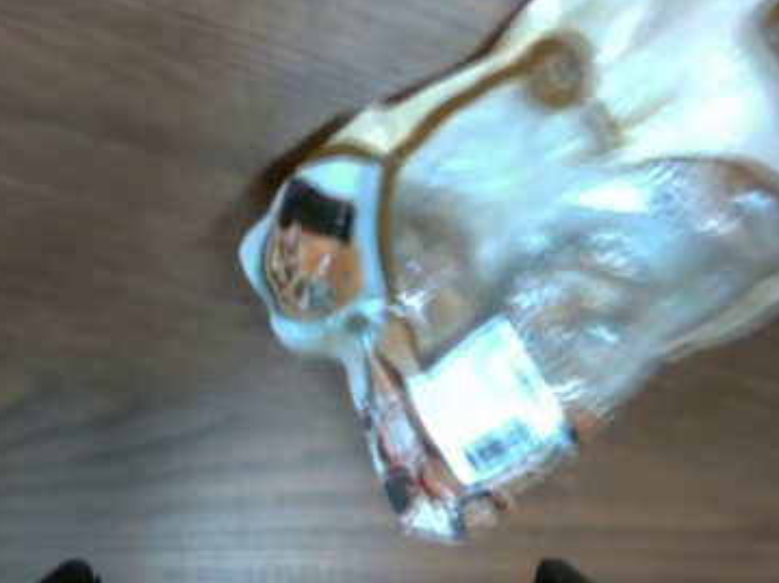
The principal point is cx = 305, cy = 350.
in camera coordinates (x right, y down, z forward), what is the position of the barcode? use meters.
(0.058, 0.032, 0.218)

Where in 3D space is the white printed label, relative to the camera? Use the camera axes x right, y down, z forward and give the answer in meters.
(0.056, 0.017, 0.214)

